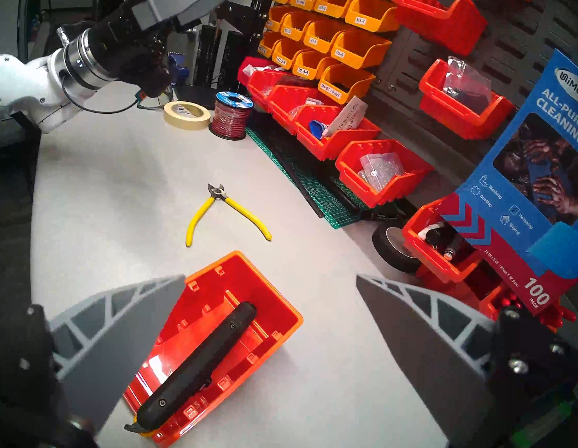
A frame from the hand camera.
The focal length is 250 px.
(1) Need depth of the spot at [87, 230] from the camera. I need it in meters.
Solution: 0.301 m.
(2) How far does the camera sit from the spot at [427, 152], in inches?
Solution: The camera is 19.2 in from the spot at [427, 152].
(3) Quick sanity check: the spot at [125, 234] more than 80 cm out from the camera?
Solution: No.
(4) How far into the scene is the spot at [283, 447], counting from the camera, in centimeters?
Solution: Roughly 21.9 cm.
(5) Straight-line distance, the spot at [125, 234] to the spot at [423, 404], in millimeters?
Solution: Somewhere around 453 mm.
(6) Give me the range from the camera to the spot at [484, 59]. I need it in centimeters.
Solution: That's 36.2 cm.
